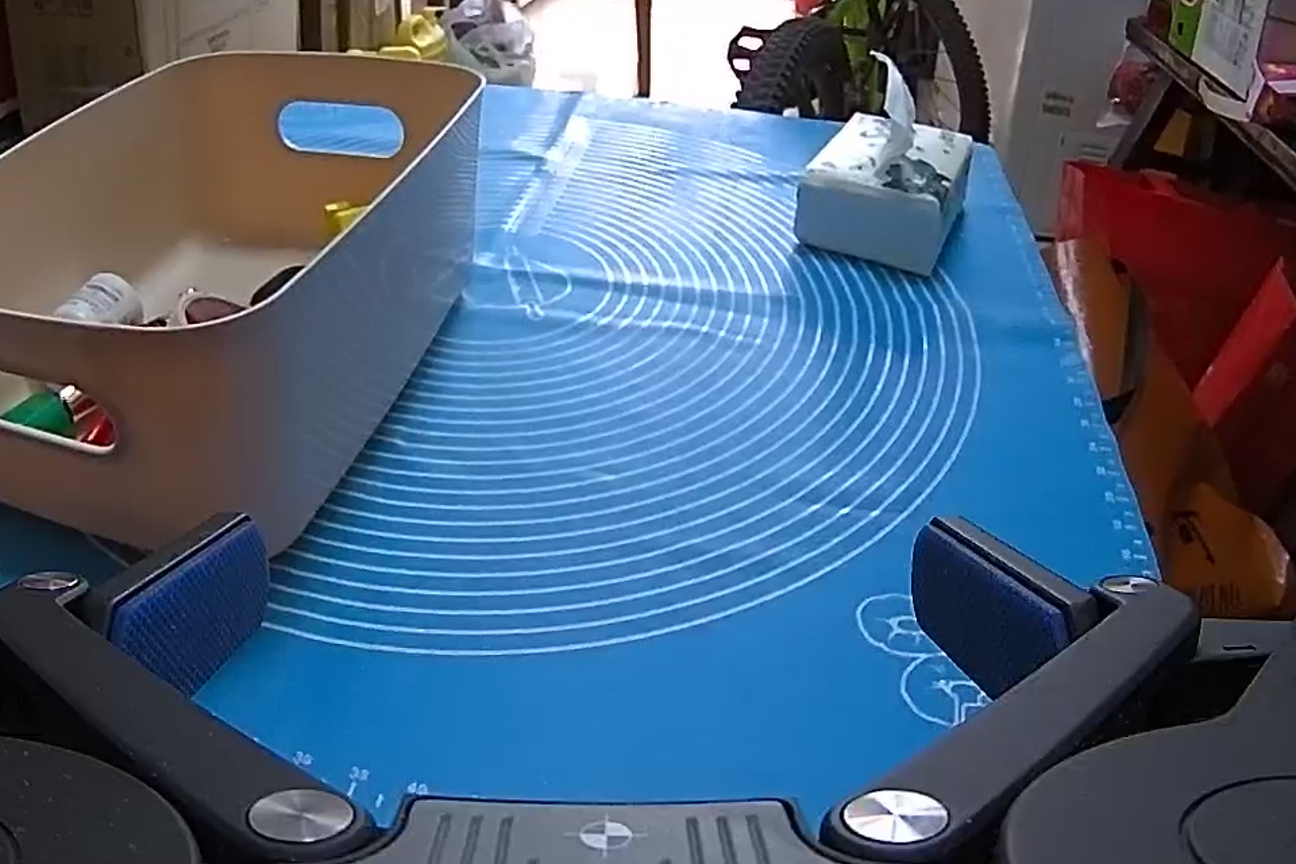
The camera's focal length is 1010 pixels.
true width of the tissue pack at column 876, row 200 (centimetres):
9.7
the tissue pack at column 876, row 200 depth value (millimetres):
583
